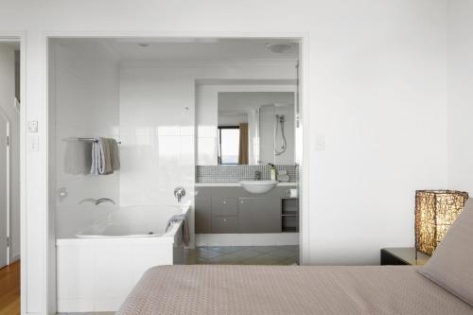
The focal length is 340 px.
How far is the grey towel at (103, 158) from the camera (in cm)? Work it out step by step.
Endpoints: (104, 137), (104, 175)
True span: about 36.7 cm
Apparent span = 175 - 137 = 38 px
Distance = focal length * true span / apparent span = 340 * 36.7 / 38 = 328.4 cm
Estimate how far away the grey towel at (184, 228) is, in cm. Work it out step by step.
Endpoints: (184, 214), (185, 246)
True span: about 32.8 cm
Apparent span = sqrt((185 - 184)^2 + (246 - 214)^2) = 32 px
Distance = focal length * true span / apparent span = 340 * 32.8 / 32 = 348.5 cm
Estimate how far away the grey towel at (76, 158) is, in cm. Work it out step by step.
Endpoints: (78, 138), (78, 174)
True span: about 32.8 cm
Apparent span = 174 - 138 = 36 px
Distance = focal length * true span / apparent span = 340 * 32.8 / 36 = 309.8 cm
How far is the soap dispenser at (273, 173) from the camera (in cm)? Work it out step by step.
Endpoints: (272, 163), (273, 180)
True span: about 22.8 cm
Apparent span = sqrt((273 - 272)^2 + (180 - 163)^2) = 17 px
Distance = focal length * true span / apparent span = 340 * 22.8 / 17 = 456.0 cm
